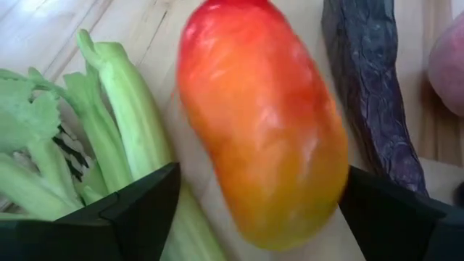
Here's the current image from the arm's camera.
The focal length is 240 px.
Pulling the dark aubergine near (358, 20) to centre it in the picture: is the trailing edge its right or left side?
Right

If this photo were flipped top-to-bottom, which side of the glossy red-orange pepper near (258, 102) would the dark aubergine near (358, 20) be on: right or left?
Right

If this picture were rotated 90 degrees counterclockwise, which of the glossy red-orange pepper near (258, 102) or the dark aubergine near (358, 20) would be further left?
The dark aubergine

